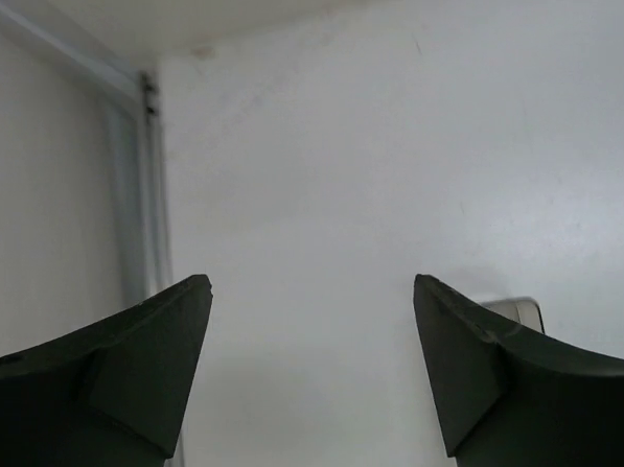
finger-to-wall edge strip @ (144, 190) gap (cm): 38.2
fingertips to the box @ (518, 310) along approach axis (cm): 9.4
